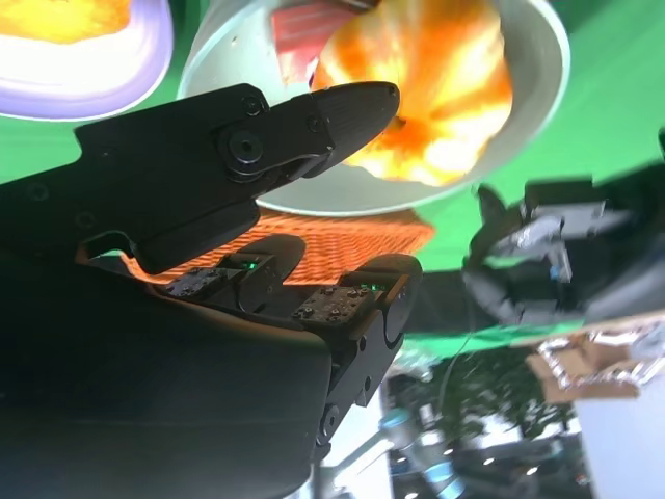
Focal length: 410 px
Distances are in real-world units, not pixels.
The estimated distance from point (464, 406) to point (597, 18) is 397.4cm.
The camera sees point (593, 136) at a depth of 41.9cm.
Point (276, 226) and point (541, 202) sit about 19.4cm from each other.
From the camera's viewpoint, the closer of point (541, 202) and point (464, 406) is point (541, 202).
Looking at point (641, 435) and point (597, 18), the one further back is point (641, 435).
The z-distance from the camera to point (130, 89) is 26.8cm.
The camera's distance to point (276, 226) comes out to 33.0cm.
